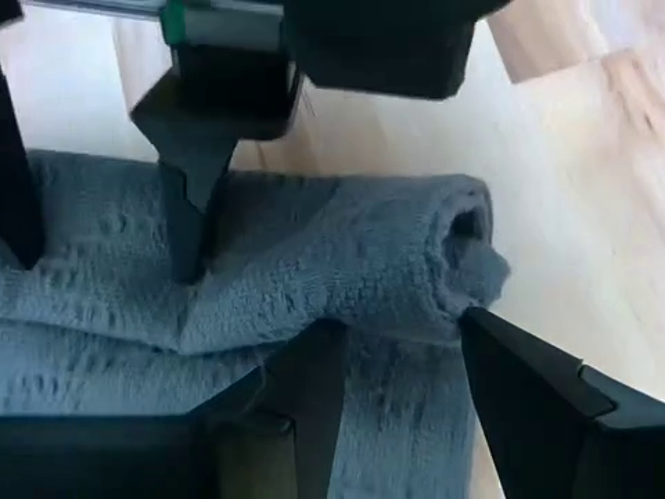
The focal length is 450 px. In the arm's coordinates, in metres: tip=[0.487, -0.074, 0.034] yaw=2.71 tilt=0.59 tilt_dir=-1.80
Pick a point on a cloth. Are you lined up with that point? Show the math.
Cloth: pixel (222, 283)
Where the gripper would land: (411, 332)
Error right in the image ≈ -0.056 m
Error up in the image ≈ 0.015 m
Image right, in the arm's axes = (cos(yaw), sin(yaw)) = (cos(2.71), sin(2.71)) = (-0.908, 0.418)
Image up, in the arm's axes = (-sin(yaw), cos(yaw)) = (-0.418, -0.908)
Move = error right * image right + error up * image up = -0.056 * (-0.908, 0.418) + 0.015 * (-0.418, -0.908) = (0.045, -0.037) m
New position = tip + move = (0.487, -0.074) + (0.045, -0.037) = (0.532, -0.111) m
Distance to move = sqrt(0.045^2 + (-0.037)^2) = 0.058 m
Lined up (within 0.02 m)? 0.058 >= 0.02, so no
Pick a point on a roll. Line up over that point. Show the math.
Roll: pixel (373, 257)
Where the gripper would land: (411, 332)
Error right in the image ≈ -0.009 m
Error up in the image ≈ 0.018 m
Image right, in the arm's axes = (cos(yaw), sin(yaw)) = (cos(2.71), sin(2.71)) = (-0.908, 0.418)
Image up, in the arm's axes = (-sin(yaw), cos(yaw)) = (-0.418, -0.908)
Move = error right * image right + error up * image up = -0.009 * (-0.908, 0.418) + 0.018 * (-0.418, -0.908) = (0.001, -0.020) m
New position = tip + move = (0.487, -0.074) + (0.001, -0.020) = (0.488, -0.094) m
Distance to move = sqrt(0.001^2 + (-0.020)^2) = 0.02002 m
Lined up before the move (within 0.02 m)? 0.02002 >= 0.02, so no
